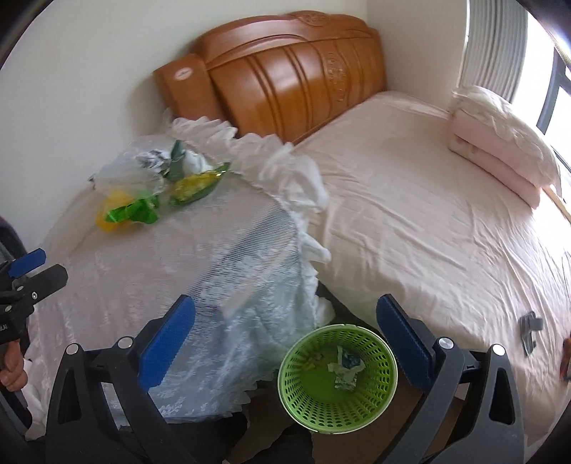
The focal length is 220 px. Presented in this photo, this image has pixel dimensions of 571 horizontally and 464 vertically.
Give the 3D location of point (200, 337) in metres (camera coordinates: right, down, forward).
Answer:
(-0.120, 0.145, 0.272)

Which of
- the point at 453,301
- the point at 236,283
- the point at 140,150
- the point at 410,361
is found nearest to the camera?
the point at 410,361

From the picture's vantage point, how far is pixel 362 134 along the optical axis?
0.905 metres

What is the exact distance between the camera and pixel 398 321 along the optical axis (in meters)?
0.087

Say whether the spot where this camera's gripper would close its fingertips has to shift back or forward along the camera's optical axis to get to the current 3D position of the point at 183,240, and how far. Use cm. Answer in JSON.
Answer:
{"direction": "forward", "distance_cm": 16.0}

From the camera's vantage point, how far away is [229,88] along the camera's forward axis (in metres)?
0.568

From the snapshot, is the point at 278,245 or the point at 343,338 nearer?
the point at 278,245

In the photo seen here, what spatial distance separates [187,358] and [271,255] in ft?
0.685

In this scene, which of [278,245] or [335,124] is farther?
[335,124]

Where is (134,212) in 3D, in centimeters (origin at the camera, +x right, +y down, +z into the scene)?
(-24.3, -3.7, 29.3)

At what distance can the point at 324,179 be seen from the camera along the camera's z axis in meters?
0.758

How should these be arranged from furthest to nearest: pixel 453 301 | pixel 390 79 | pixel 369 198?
pixel 390 79, pixel 369 198, pixel 453 301

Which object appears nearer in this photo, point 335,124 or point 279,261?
point 279,261

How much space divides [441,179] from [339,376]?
2.754 feet

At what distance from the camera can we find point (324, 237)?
0.632 metres

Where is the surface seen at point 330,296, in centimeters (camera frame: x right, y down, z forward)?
(14.1, 19.1, 66.0)

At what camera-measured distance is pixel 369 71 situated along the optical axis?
3.298 feet

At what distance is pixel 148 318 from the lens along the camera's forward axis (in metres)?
0.226

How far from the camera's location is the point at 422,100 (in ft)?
3.782

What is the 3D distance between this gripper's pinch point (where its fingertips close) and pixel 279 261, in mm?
194

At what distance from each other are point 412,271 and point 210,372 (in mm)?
555

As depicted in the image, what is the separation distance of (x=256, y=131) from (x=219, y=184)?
0.452 m

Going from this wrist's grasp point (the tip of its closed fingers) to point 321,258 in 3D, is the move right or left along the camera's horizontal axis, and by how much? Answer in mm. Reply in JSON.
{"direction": "right", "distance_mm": 65}

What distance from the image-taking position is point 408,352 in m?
0.074

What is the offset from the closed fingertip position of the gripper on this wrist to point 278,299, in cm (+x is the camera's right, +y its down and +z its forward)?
(-1.2, 7.9, 25.2)

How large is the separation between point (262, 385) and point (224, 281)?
0.804m

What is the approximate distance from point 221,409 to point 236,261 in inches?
21.85
